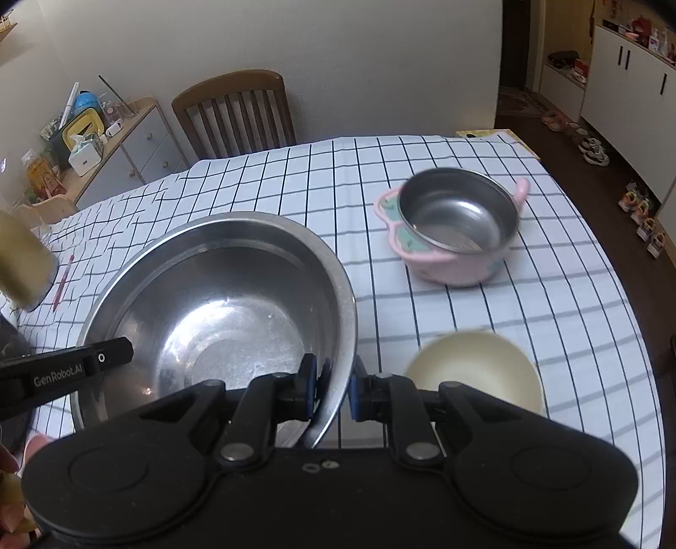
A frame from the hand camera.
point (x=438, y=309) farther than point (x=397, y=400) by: 0.224 m
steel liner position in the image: (x=458, y=223)
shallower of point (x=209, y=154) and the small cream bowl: the small cream bowl
